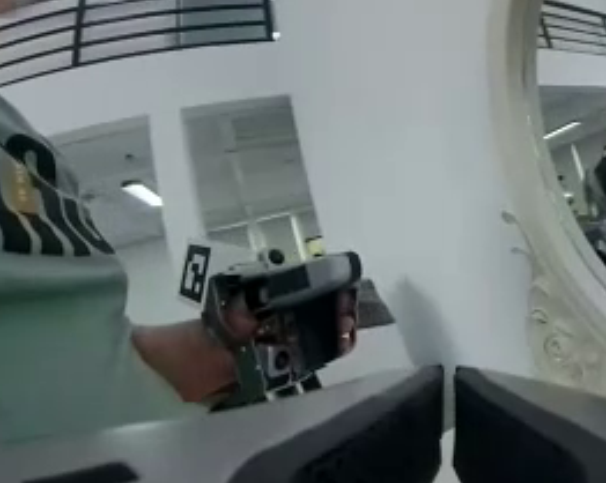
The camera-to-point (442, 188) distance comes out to 69.3 cm.
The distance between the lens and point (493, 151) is 48.3 cm.
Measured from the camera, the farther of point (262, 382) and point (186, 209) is point (186, 209).
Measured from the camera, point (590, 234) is 35.8 cm away.
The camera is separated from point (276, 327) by 33.7 cm.
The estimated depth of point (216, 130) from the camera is 309.0 cm.
